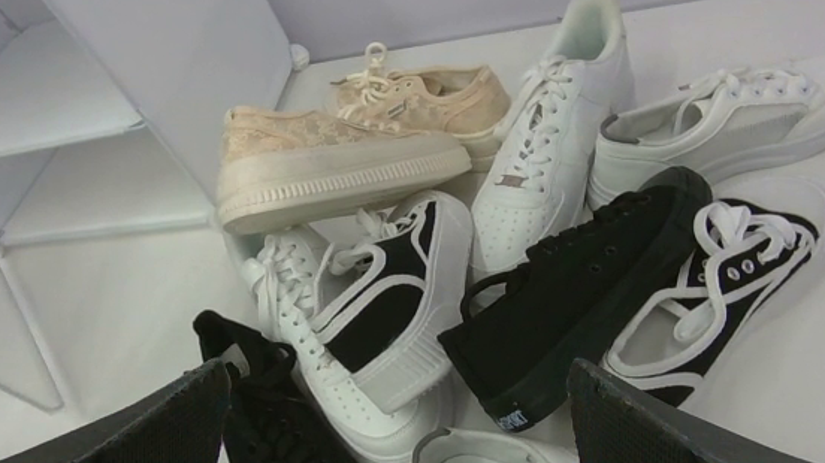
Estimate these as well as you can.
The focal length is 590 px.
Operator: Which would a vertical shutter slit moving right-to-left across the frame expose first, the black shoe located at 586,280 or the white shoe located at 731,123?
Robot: The white shoe
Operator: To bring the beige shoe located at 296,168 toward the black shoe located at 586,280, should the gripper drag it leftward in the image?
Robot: No
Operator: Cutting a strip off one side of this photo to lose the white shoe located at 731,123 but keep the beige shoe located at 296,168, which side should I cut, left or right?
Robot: Right
